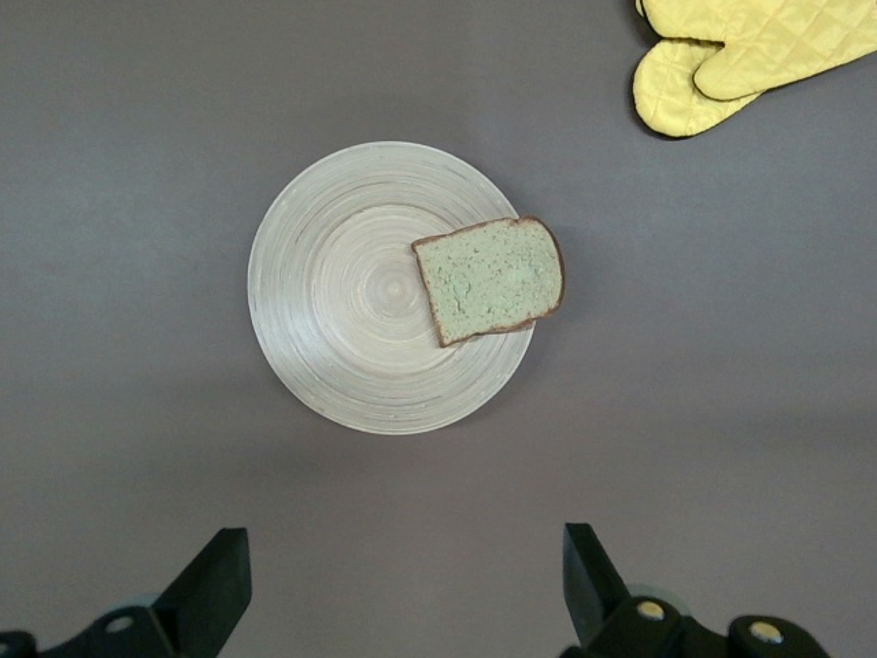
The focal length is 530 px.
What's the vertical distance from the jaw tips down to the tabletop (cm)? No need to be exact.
43
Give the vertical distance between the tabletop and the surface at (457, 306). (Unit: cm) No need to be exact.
4
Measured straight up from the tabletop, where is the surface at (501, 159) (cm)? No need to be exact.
0
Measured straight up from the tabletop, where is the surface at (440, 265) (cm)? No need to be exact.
3
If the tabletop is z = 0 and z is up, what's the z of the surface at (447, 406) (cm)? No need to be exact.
3
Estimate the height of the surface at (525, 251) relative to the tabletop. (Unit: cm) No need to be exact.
6
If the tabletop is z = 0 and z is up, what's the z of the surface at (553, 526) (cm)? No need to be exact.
0
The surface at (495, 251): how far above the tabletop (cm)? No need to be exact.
5
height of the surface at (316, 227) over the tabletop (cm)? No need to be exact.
2
